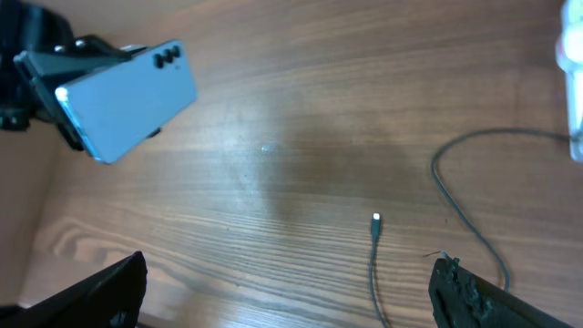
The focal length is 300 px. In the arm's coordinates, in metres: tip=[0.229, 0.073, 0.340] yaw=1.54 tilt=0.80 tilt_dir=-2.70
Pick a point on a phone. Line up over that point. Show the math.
Phone: pixel (120, 101)
Going straight down, the gripper lands at: (398, 251)
Error right in the image ≈ -0.186 m
Error up in the image ≈ 0.125 m
Image right, in the arm's axes = (cos(yaw), sin(yaw)) = (cos(1.54), sin(1.54)) = (0.031, 1.000)
Image up, in the arm's axes = (-sin(yaw), cos(yaw)) = (-1.000, 0.031)
Move = error right × image right + error up × image up = -0.186 × (0.031, 1.000) + 0.125 × (-1.000, 0.031) = (-0.131, -0.182) m
Target = tip + move = (0.229, 0.073) + (-0.131, -0.182) = (0.098, -0.109) m
Distance to move = √((-0.131)² + (-0.182)²) = 0.224 m
Lined up to begin with (within 0.02 m)? 0.224 ≥ 0.02, so no
